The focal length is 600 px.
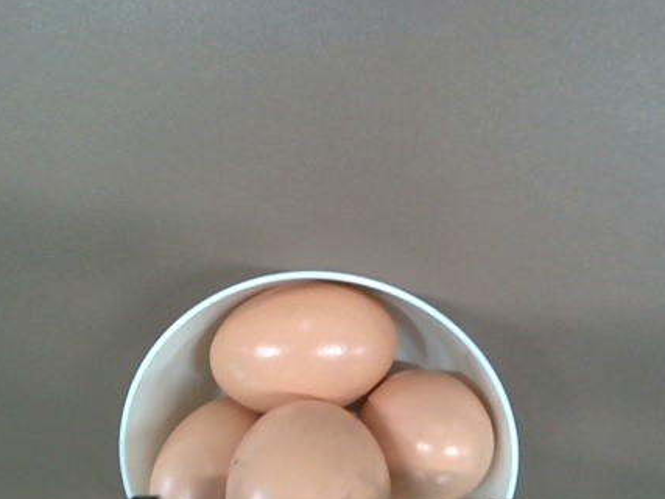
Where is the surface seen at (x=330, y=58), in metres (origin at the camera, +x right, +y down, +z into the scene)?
(0.000, -0.063, 0.205)

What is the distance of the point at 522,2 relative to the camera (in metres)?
0.197

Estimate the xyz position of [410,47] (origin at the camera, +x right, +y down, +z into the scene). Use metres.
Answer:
(0.026, -0.066, 0.202)

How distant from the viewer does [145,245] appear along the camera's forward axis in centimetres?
22.0

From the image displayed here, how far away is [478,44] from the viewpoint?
200 millimetres

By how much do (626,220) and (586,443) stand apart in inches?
3.37

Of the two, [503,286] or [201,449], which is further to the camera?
[503,286]

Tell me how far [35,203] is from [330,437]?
137 millimetres

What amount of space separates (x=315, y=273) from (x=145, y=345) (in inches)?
3.08

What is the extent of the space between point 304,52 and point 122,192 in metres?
0.080

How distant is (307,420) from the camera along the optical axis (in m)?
0.167

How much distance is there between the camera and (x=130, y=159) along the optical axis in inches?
8.48

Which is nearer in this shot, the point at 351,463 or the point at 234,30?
the point at 351,463

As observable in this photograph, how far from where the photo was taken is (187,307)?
0.223 m

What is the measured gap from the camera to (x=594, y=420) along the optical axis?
21.8 cm

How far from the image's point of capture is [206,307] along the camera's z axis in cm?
18.0

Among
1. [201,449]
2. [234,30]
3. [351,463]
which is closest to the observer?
[351,463]

